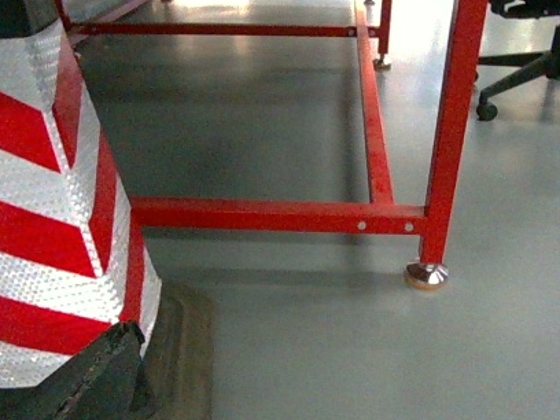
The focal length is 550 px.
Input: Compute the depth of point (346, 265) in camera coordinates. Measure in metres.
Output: 1.072
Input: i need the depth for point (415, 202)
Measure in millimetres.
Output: 1268
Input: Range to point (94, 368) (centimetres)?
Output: 8.7
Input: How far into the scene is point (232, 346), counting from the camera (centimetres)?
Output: 89.6
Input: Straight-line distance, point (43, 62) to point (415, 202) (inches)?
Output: 35.3
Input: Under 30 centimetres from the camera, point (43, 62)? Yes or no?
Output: no
